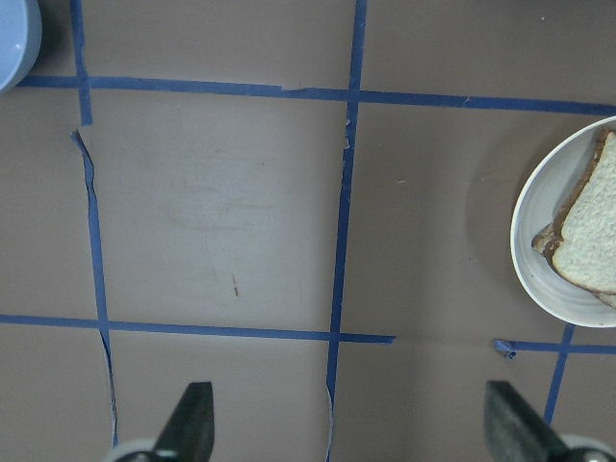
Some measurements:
- how much further forward from fingertips to the bread at pixel <576, 243>
- 24.2 centimetres.
- How far must the end effector travel sideways and vertically to aim directly at the bread at pixel <576, 243>?
- Right by 22.2 centimetres, up by 2.1 centimetres.
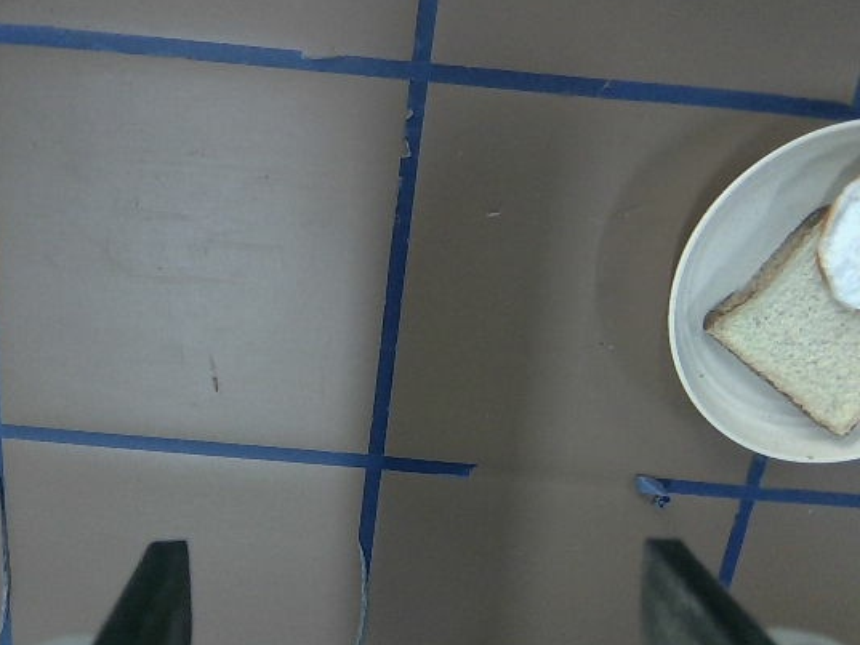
- how much further forward from fingertips to the bread at pixel <783, 322>
- 26.2 centimetres.
- How far must the end effector travel sideways and vertically to aim directly at the bread at pixel <783, 322>?
- Right by 22.9 centimetres, up by 1.1 centimetres.
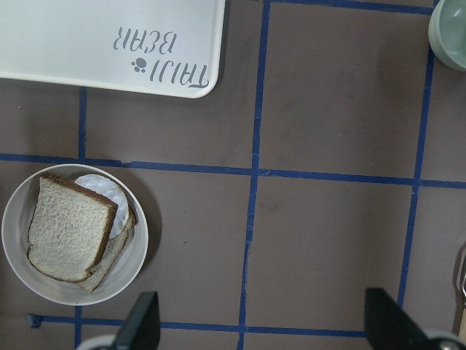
- how much further forward from fingertips to the bread at pixel <73, 218>
- 27.9 centimetres.
